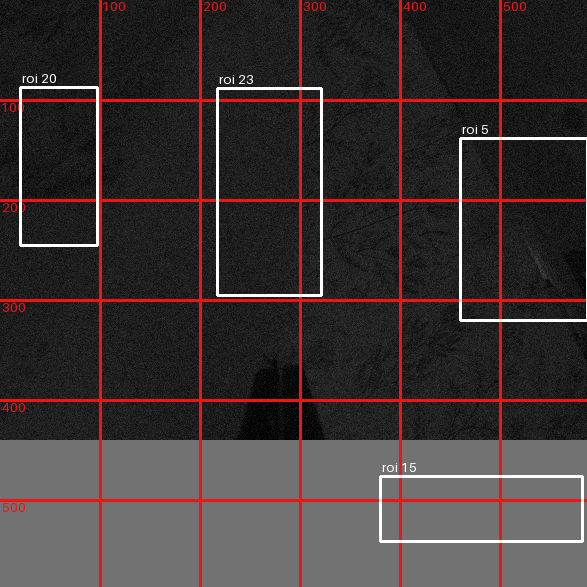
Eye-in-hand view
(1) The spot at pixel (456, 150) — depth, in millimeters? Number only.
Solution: 306
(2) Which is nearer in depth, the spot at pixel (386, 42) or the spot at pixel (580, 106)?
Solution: spot at pixel (580, 106)
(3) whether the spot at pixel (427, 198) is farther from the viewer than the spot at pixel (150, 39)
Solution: yes
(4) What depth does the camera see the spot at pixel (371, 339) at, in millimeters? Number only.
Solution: 282
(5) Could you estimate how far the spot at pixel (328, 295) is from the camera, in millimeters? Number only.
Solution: 274
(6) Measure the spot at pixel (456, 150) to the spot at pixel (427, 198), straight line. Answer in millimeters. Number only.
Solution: 44
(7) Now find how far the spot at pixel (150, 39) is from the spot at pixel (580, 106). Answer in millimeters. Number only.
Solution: 304
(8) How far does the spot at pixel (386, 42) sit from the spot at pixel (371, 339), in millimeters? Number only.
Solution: 226
